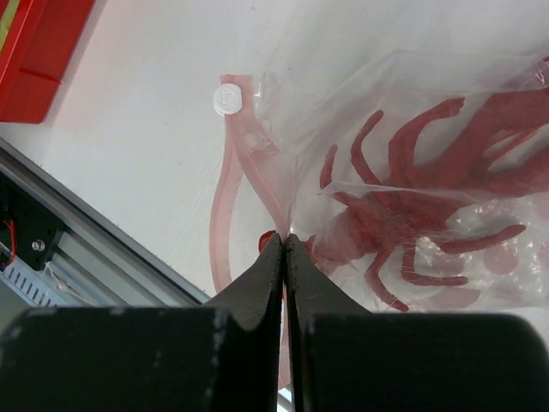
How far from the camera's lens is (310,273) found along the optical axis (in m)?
0.098

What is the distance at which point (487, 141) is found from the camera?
30.3cm

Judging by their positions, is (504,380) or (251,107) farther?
(251,107)

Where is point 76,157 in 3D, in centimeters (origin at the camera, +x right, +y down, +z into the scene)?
(-23.5, -5.8, 43.9)

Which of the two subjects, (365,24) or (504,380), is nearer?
(504,380)

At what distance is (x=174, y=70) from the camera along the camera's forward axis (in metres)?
0.394

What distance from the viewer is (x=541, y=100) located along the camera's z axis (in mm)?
289

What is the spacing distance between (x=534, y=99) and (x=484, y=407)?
13.52 inches

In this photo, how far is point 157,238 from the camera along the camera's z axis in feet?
1.370

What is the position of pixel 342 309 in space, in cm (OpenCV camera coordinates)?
(1.3, 2.1, 7.5)

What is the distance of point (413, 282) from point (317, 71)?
0.214 m

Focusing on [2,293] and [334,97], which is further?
[2,293]

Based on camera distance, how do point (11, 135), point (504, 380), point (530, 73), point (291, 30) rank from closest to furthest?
point (504, 380), point (530, 73), point (291, 30), point (11, 135)

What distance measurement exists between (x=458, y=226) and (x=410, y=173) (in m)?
0.060

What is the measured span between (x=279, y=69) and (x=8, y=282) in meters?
0.432

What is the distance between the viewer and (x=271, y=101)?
0.364m

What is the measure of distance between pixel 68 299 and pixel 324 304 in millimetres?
470

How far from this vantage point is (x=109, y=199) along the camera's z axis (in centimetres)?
43.1

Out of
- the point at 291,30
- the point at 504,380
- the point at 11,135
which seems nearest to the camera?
the point at 504,380

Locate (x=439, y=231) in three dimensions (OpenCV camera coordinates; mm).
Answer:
(140, 21, 312)

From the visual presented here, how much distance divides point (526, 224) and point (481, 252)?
4.2cm

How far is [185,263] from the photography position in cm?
41.0

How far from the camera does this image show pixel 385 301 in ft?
1.087
